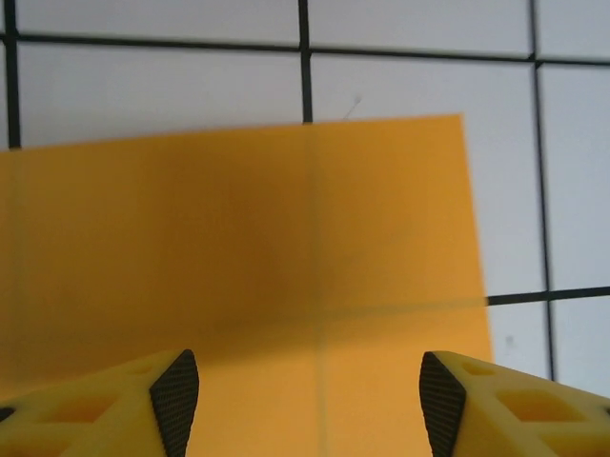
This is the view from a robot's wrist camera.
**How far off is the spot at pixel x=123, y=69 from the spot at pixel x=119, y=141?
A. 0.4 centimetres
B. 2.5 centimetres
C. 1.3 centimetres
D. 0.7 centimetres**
B. 2.5 centimetres

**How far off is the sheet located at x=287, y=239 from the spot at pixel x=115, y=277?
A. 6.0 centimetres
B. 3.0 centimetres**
A. 6.0 centimetres

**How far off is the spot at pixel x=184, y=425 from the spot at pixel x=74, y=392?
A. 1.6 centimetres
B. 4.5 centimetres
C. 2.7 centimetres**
C. 2.7 centimetres

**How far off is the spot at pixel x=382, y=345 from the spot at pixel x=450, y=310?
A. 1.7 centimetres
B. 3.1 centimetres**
B. 3.1 centimetres

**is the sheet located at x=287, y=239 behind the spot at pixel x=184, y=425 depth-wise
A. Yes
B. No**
A. Yes

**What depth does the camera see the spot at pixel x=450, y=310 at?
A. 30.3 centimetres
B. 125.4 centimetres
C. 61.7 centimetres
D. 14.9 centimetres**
D. 14.9 centimetres

